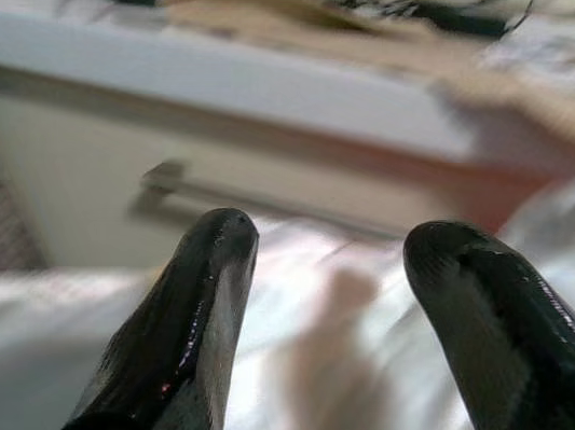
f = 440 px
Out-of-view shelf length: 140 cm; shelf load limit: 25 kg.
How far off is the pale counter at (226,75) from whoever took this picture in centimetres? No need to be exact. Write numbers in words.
twenty-five centimetres

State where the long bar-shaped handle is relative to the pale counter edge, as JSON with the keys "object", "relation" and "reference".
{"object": "bar-shaped handle", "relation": "under", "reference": "pale counter edge"}

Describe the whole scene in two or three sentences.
Two shiny black gripper fingers point forward over a rumpled, whitish, glossy material. Behind them is a pale drawer or cabinet front with a bar handle, below a light counter edge. A tan surface with some dark items lies along the top, and the background is blurry.

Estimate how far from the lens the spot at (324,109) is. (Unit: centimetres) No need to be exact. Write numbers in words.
twenty-four centimetres

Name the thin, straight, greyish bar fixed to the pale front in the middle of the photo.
A drawer or cabinet handle

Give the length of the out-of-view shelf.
140 cm

